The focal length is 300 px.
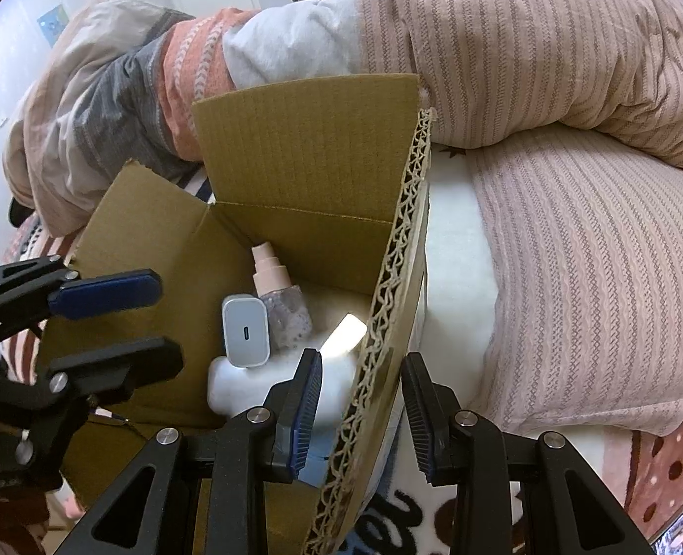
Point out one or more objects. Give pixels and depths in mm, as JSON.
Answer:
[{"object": "spray bottle", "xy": [278, 292], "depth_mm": 196}, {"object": "charger", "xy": [246, 336], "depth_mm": 175}]

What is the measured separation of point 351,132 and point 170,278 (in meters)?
0.136

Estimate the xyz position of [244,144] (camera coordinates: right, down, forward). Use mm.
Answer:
(-52, -71, 145)

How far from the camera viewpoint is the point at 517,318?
0.162m

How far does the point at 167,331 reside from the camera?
169 mm

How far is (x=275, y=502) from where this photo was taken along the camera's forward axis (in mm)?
124

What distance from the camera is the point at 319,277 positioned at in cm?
22.6

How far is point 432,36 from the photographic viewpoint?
0.164 metres

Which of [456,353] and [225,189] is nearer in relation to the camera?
[225,189]

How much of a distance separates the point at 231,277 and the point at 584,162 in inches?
11.65

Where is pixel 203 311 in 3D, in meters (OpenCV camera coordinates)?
(-0.096, 0.023, 0.195)

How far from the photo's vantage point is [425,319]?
22.5 centimetres

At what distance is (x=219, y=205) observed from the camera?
0.612 ft

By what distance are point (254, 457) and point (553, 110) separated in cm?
28.6

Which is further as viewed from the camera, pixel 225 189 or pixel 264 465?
pixel 225 189

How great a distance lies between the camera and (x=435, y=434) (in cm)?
6.8

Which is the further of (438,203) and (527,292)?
(438,203)

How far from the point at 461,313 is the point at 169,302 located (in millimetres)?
206
